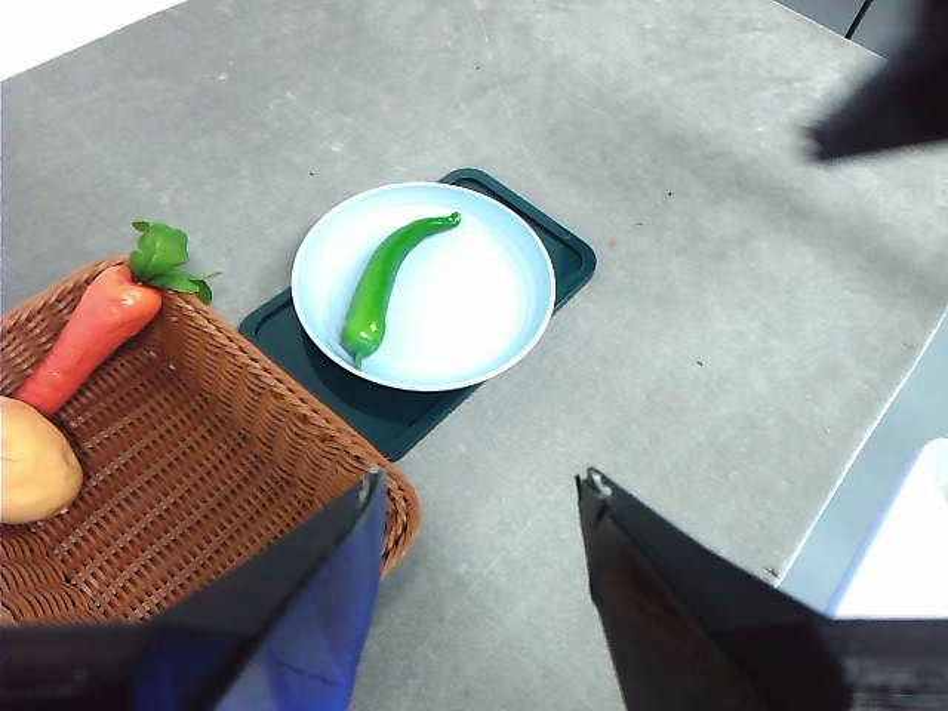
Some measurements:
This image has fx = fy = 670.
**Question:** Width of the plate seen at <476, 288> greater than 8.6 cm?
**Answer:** Yes.

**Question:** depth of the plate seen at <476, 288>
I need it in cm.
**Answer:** 54 cm from the camera.

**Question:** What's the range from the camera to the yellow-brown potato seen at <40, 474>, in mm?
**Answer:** About 377 mm from the camera.

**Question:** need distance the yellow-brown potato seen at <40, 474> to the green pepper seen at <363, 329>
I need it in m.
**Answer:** Looks like 0.21 m.

